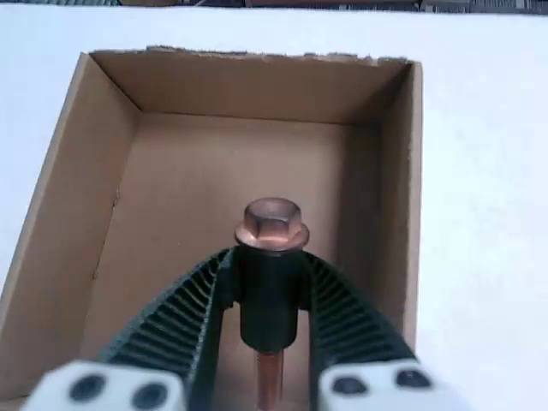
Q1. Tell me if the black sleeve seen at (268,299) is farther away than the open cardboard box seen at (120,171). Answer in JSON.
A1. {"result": false}

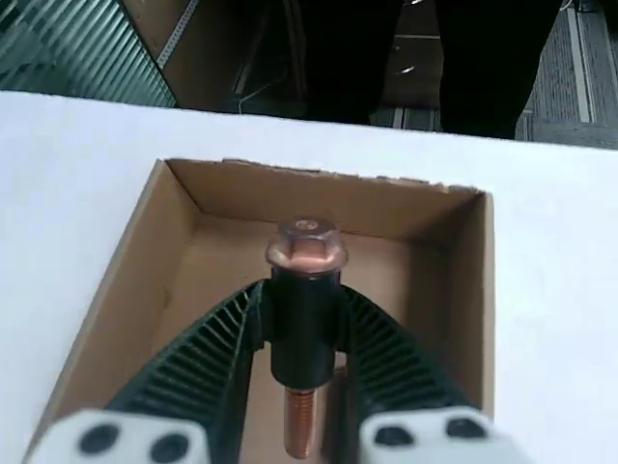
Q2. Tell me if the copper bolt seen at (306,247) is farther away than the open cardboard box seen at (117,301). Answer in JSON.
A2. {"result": false}

